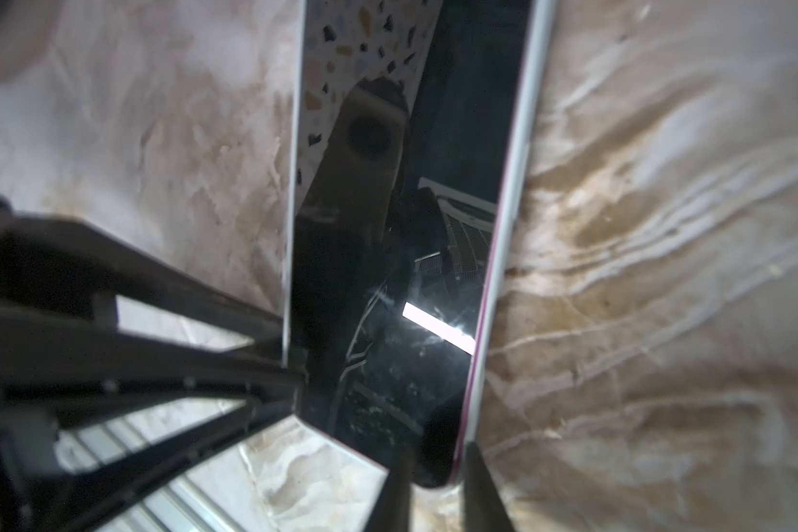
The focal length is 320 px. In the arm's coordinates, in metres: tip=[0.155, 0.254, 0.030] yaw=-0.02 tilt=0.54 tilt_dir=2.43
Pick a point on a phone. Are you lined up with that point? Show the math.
Phone: at (383, 289)
Going straight down, the gripper lands at: (447, 443)
Error right in the picture ≈ -0.023 m
Error up in the picture ≈ 0.045 m
Picture right, in the arm's axes = (cos(yaw), sin(yaw)) = (cos(-0.02), sin(-0.02)) = (1.000, -0.020)
Picture up, in the arm's axes = (-sin(yaw), cos(yaw)) = (0.020, 1.000)
Move = error right × picture right + error up × picture up = -0.023 × (1.000, -0.020) + 0.045 × (0.020, 1.000) = (-0.022, 0.045) m
Target = tip + move = (0.155, 0.254) + (-0.022, 0.045) = (0.133, 0.299) m
Distance to move = √((-0.022)² + 0.045²) = 0.050 m
Lined up (within 0.02 m)? 0.050 ≥ 0.02, so no
